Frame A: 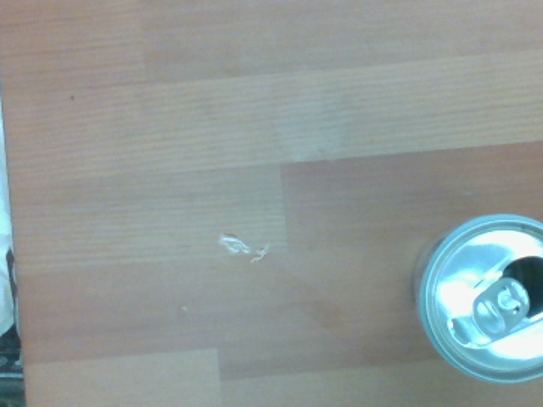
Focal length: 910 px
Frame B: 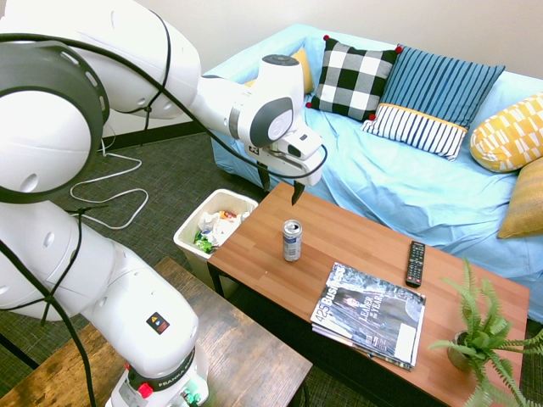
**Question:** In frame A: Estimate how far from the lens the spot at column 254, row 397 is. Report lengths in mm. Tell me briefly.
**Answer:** The spot at column 254, row 397 sits about 441 millimeters away.

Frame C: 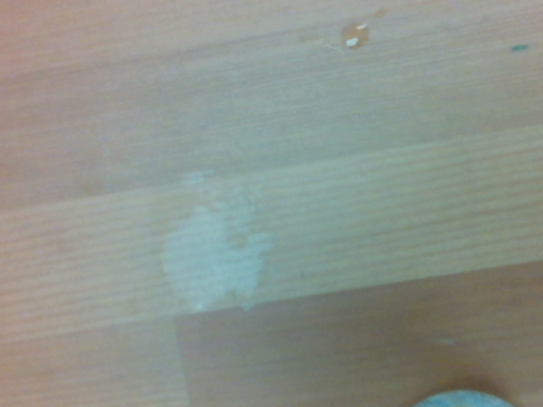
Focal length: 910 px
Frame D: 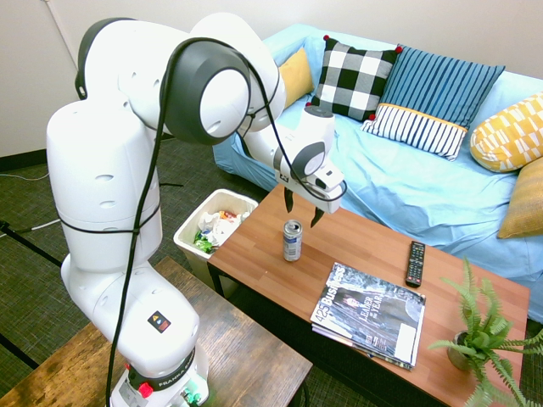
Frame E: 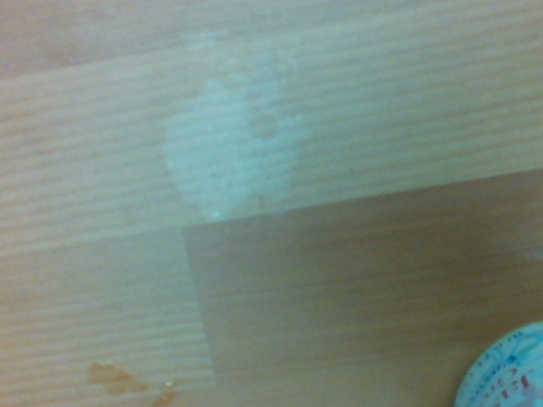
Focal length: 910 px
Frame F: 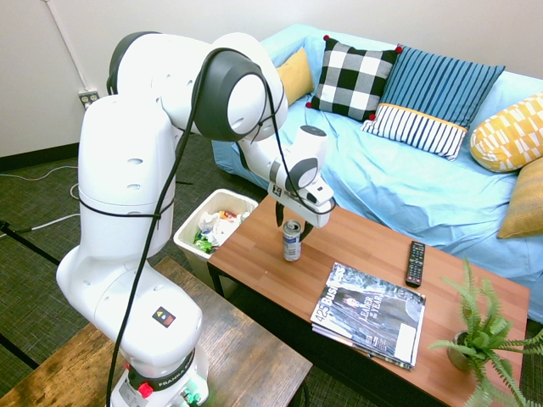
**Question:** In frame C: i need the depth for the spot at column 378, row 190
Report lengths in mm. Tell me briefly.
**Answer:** Somewhere near 298 millimeters.

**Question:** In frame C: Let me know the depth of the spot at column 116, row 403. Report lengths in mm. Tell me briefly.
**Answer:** About 309 millimeters from the camera.

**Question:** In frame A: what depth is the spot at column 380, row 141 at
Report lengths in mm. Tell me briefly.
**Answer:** Approximately 440 millimeters.

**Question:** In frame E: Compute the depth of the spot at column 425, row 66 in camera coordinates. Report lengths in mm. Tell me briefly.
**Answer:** It's roughly 220 millimeters from the lens.

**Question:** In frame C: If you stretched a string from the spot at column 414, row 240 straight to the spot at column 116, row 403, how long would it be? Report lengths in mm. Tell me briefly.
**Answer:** Best guess: 114 millimeters.

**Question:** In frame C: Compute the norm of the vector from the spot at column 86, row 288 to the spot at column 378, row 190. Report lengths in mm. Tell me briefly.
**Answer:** Roughly 103 millimeters in a straight line.

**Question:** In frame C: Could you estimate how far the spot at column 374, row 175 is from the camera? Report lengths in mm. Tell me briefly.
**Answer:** I'd estimate 298 millimeters.

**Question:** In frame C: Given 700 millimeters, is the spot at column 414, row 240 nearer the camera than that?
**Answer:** yep

